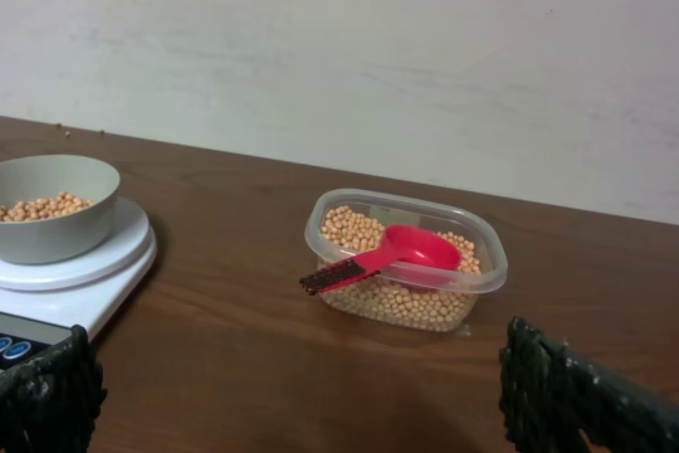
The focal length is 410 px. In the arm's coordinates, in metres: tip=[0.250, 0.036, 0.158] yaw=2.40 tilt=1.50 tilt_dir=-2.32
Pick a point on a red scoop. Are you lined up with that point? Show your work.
Red scoop: at (413, 246)
Where the gripper would land, going straight down: below the picture
Error right in the picture: about 0.106 m
Error up in the picture: about 0.223 m
Picture right, in the arm's axes = (cos(yaw), sin(yaw)) = (cos(2.40), sin(2.40)) = (-0.737, 0.675)
Picture up, in the arm's axes = (-sin(yaw), cos(yaw)) = (-0.675, -0.737)
Move = error right * picture right + error up * picture up = 0.106 * (-0.737, 0.675) + 0.223 * (-0.675, -0.737) = (-0.229, -0.093) m
New position = tip + move = (0.250, 0.036) + (-0.229, -0.093) = (0.021, -0.057) m
Length of the move = sqrt((-0.229)^2 + (-0.093)^2) = 0.247 m
Lined up (within 0.02 m)? 0.247 >= 0.02, so no
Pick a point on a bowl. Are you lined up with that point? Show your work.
Bowl: at (43, 240)
Where the gripper would land, going straight down: below the picture
Error right in the picture: about -0.175 m
Error up in the picture: about 0.182 m
Picture right, in the arm's axes = (cos(yaw), sin(yaw)) = (cos(2.40), sin(2.40)) = (-0.737, 0.675)
Picture up, in the arm's axes = (-sin(yaw), cos(yaw)) = (-0.675, -0.737)
Move = error right * picture right + error up * picture up = -0.175 * (-0.737, 0.675) + 0.182 * (-0.675, -0.737) = (0.006, -0.252) m
New position = tip + move = (0.250, 0.036) + (0.006, -0.252) = (0.256, -0.216) m
Length of the move = sqrt(0.006^2 + (-0.252)^2) = 0.252 m
Lined up (within 0.02 m)? 0.252 >= 0.02, so no
